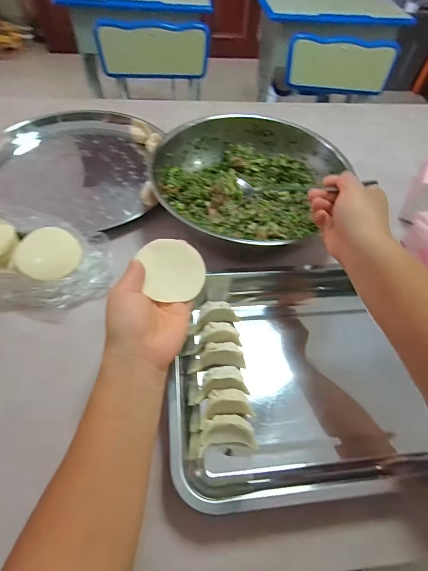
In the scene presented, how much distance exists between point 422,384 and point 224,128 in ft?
1.66

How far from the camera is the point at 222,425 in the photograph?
1.084ft

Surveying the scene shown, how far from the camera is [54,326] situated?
417mm

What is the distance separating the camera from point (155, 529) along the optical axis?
29.8 centimetres

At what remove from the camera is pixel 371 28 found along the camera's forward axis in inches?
54.68

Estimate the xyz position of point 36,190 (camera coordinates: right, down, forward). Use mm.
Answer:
(-302, -161, 547)

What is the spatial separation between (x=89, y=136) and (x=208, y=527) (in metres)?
0.66

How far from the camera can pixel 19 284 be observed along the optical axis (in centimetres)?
40.5

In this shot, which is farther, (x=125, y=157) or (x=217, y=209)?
(x=125, y=157)

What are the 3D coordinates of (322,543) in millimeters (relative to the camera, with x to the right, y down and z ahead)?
(98, 234, 292)

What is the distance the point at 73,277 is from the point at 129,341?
0.655 feet

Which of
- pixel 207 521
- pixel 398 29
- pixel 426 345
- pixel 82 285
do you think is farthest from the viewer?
pixel 398 29

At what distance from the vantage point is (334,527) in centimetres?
29.4

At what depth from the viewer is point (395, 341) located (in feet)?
0.96

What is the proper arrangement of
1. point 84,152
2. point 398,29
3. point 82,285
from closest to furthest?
point 82,285 < point 84,152 < point 398,29

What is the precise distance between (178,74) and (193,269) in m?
1.14

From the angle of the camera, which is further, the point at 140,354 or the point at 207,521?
the point at 207,521

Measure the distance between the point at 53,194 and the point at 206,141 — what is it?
0.937 feet

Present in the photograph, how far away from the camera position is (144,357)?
10.84 inches

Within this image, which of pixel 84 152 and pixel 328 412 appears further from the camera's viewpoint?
pixel 84 152

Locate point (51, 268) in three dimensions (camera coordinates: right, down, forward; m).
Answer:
(-0.209, -0.022, 0.415)

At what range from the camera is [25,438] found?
0.36m

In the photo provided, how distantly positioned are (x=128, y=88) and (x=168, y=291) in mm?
2026
